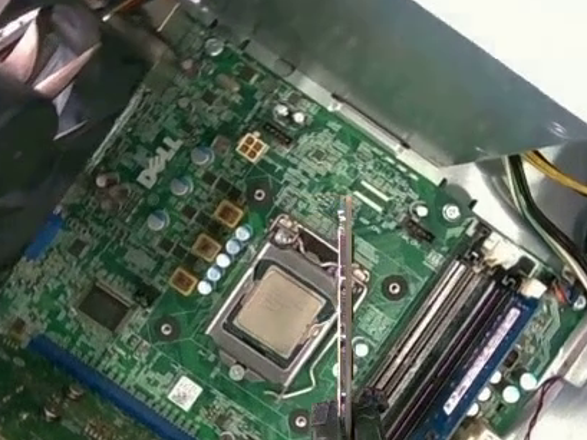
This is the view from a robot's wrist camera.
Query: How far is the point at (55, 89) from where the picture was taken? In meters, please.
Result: 0.171
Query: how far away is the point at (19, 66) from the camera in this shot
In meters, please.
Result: 0.158
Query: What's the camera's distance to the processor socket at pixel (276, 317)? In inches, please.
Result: 10.1
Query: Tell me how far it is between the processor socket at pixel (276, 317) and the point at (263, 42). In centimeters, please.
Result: 12.5
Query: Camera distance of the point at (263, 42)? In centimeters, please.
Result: 25.8
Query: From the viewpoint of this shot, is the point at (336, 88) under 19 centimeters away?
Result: No.
